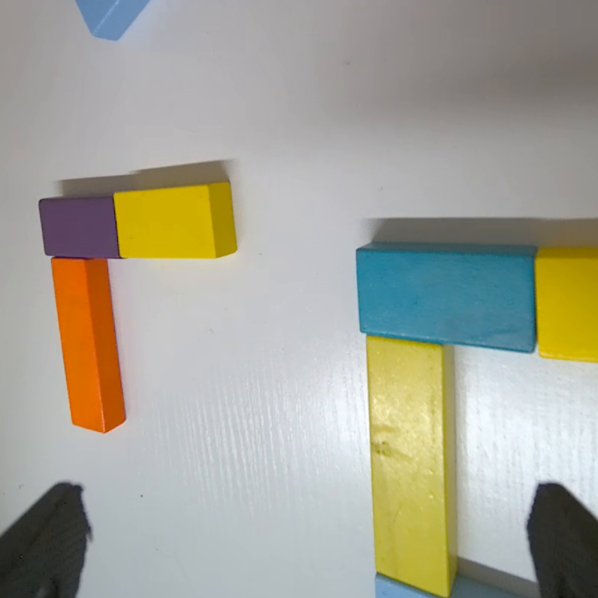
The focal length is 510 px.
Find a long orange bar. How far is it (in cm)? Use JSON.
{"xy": [80, 275], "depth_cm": 25.9}
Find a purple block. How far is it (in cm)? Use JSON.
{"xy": [80, 228], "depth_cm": 25.3}
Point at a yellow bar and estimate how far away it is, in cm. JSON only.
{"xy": [411, 406], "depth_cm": 18.0}
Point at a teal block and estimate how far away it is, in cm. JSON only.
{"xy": [436, 294], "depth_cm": 16.7}
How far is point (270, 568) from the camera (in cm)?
23.5
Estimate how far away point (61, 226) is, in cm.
26.1
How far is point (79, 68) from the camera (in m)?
0.25
